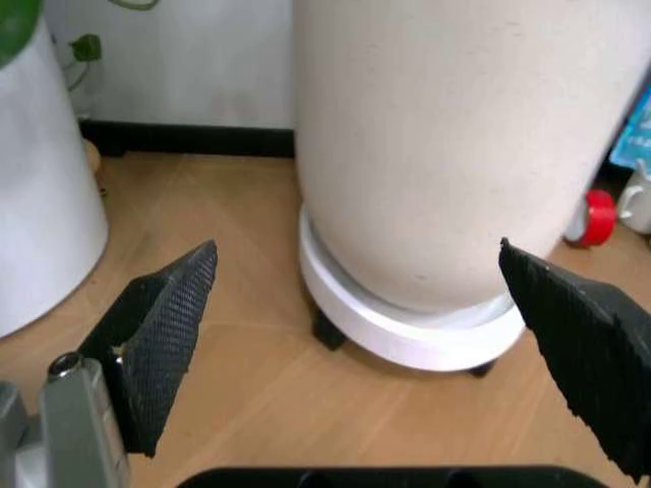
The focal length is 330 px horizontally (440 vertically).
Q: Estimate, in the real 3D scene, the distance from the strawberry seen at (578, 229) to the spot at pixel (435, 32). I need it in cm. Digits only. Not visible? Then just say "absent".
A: absent
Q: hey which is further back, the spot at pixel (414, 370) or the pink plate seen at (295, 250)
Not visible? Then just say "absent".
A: absent
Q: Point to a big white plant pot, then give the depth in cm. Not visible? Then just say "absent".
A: (447, 153), 29.6 cm
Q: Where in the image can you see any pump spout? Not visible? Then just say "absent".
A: absent
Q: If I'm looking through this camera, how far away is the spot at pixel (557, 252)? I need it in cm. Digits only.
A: 69.1
